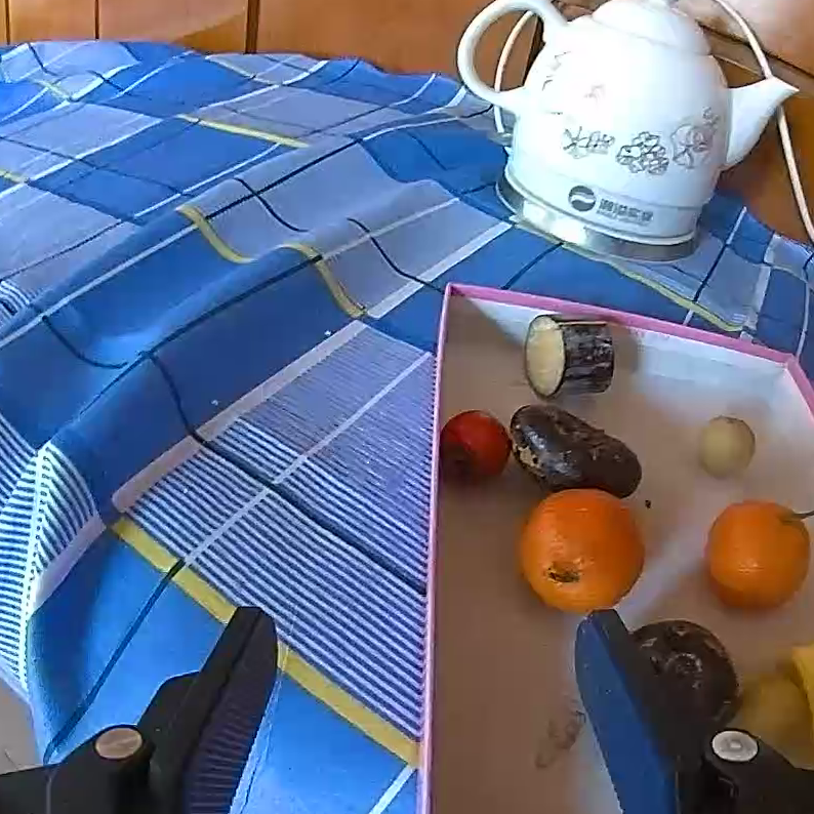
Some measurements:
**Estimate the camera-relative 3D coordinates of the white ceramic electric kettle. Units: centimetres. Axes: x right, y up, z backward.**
(12.1, 19.6, -34.0)

